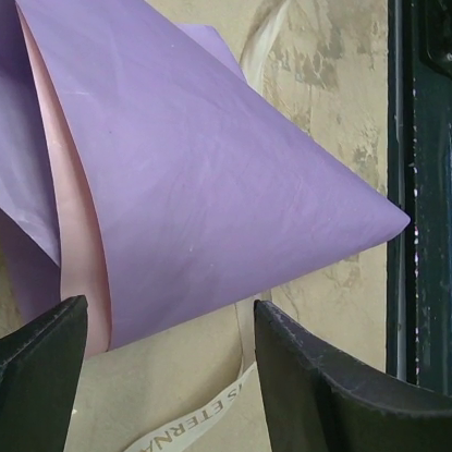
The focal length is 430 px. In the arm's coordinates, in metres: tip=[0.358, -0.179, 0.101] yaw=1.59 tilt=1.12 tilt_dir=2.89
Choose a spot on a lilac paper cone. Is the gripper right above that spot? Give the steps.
Lilac paper cone: at (221, 203)
Spot straight below the gripper: (142, 311)
Gap right in the picture ≈ 0.029 m
Gap up in the picture ≈ 0.045 m
Picture right, in the arm's axes = (cos(yaw), sin(yaw)) = (cos(1.59), sin(1.59)) = (-0.019, 1.000)
Picture up, in the arm's axes = (-sin(yaw), cos(yaw)) = (-1.000, -0.019)
Move = gap right · picture right + gap up · picture up = 0.029 · (-0.019, 1.000) + 0.045 · (-1.000, -0.019) = (-0.046, 0.028) m
Goal = tip + move = (0.358, -0.179) + (-0.046, 0.028) = (0.312, -0.151) m
Length of the move = √((-0.046)² + 0.028²) = 0.054 m
Lined up (within 0.02 m)? 0.054 ≥ 0.02, so no
